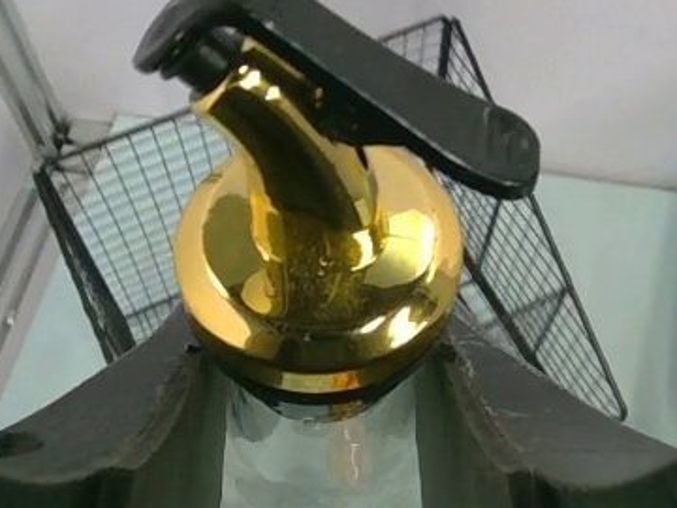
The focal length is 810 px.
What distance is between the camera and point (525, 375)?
9.7 cm

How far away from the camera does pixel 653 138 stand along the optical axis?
645 millimetres

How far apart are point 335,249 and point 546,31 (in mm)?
516

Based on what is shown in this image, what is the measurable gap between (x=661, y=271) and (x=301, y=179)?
62.5 centimetres

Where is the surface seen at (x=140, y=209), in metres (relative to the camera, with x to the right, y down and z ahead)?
(-0.168, -0.038, 0.687)

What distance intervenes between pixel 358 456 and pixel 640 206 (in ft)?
2.000

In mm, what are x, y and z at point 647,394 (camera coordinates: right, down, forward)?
(229, 103, 605)

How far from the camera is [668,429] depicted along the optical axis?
0.593 metres

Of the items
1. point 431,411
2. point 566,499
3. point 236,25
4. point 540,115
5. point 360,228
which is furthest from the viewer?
point 540,115

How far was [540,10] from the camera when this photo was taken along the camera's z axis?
552mm

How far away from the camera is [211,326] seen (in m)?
0.103

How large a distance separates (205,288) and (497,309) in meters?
0.524

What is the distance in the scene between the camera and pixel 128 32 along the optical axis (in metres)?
0.644

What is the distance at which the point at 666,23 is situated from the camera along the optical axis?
54.2 centimetres

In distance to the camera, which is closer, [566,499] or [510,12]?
[566,499]

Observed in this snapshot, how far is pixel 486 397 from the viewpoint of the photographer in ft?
0.296

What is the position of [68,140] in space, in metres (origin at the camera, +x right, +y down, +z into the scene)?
(-0.253, -0.107, 0.752)

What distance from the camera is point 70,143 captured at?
0.753 meters

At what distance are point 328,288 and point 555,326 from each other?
1.775 feet

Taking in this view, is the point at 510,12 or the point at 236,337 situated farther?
the point at 510,12

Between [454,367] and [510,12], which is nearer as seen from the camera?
[454,367]

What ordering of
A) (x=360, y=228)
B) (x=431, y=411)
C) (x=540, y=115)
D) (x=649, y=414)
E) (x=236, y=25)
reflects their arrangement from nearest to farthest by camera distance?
1. (x=236, y=25)
2. (x=360, y=228)
3. (x=431, y=411)
4. (x=649, y=414)
5. (x=540, y=115)
